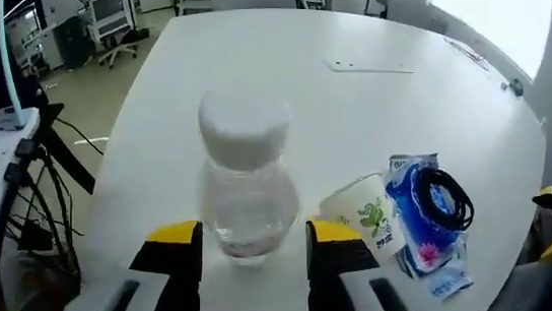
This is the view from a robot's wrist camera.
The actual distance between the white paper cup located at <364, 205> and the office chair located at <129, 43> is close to 345.2 cm.
